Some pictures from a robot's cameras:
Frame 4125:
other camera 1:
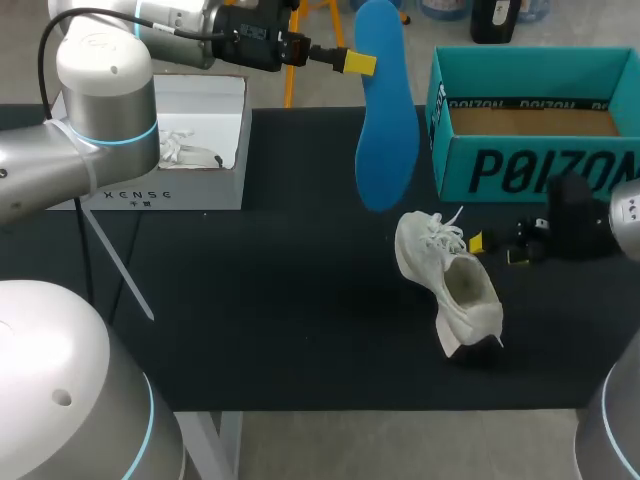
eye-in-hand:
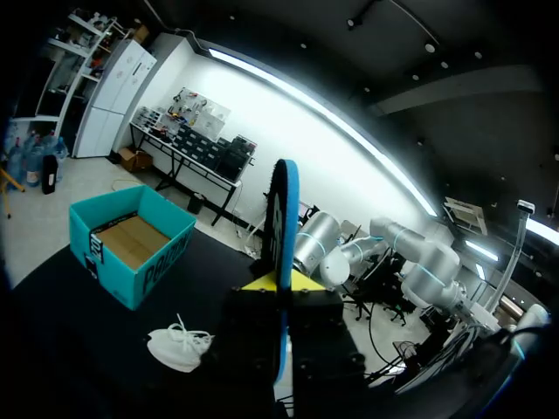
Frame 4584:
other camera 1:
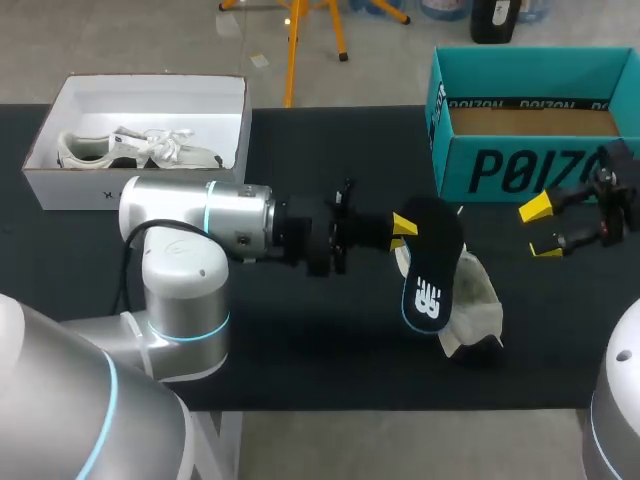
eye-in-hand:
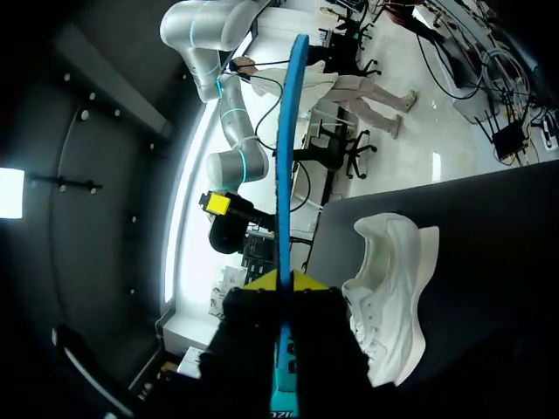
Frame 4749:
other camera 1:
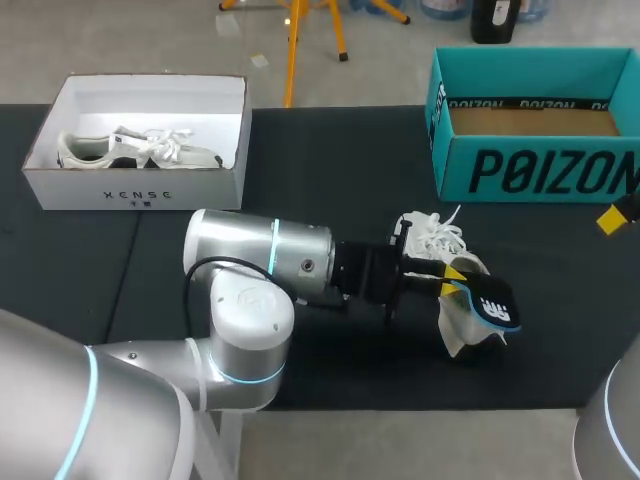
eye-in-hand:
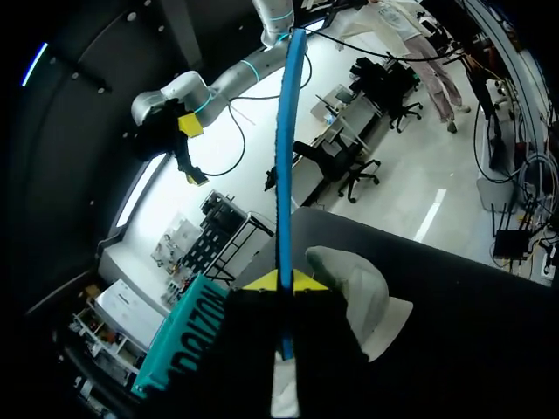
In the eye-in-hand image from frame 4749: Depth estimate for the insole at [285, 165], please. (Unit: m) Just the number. 0.09
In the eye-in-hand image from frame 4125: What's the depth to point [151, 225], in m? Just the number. 0.64
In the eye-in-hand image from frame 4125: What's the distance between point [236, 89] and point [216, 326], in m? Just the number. 3.52
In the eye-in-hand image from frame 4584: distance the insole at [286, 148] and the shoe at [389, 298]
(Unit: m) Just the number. 0.19
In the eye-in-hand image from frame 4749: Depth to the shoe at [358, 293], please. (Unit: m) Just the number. 0.12
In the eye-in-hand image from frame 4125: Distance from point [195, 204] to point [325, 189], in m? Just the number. 2.27
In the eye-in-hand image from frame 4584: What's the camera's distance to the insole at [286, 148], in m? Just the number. 0.09
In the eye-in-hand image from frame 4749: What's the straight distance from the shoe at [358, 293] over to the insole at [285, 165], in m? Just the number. 0.11
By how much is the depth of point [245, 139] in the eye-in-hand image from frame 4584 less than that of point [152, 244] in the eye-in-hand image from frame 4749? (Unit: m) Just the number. 2.46
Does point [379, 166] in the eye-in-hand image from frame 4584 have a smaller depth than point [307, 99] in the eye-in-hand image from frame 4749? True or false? true
